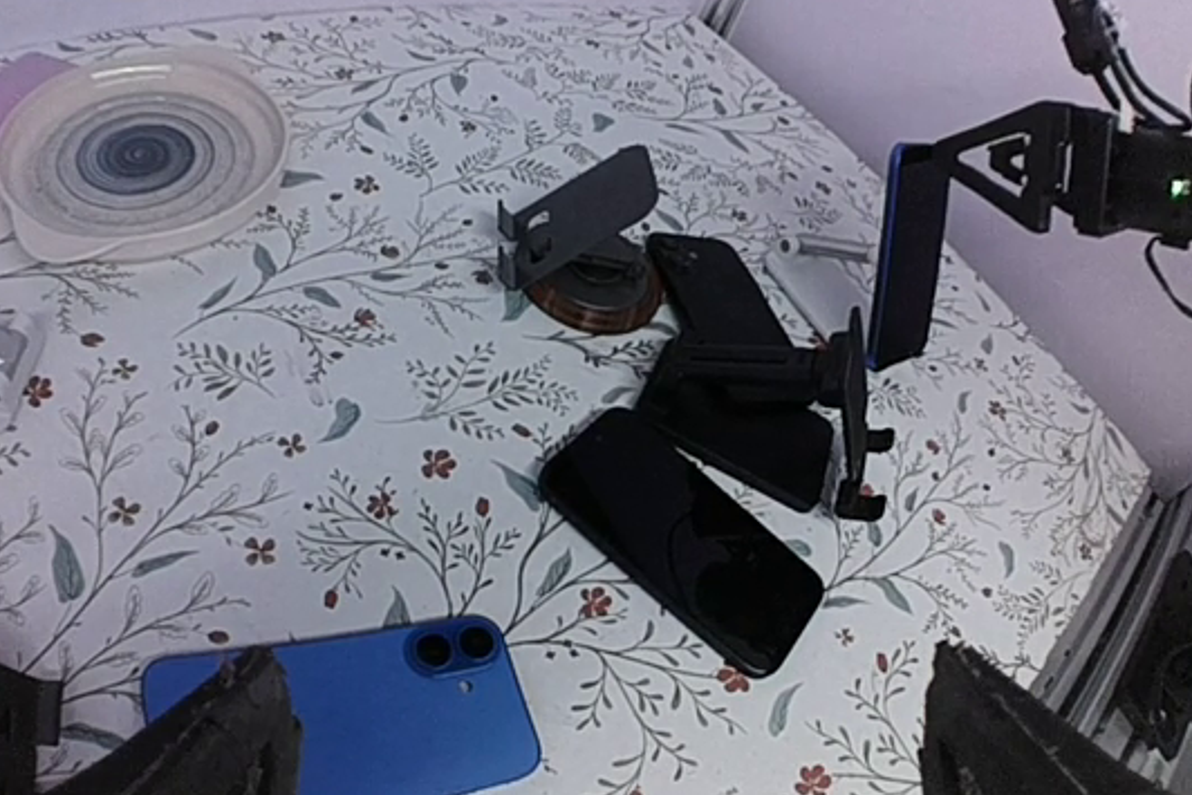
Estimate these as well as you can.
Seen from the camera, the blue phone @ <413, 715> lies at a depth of 25.6 centimetres.
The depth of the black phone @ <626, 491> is 36.0 centimetres.
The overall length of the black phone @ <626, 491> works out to 14.5 centimetres.
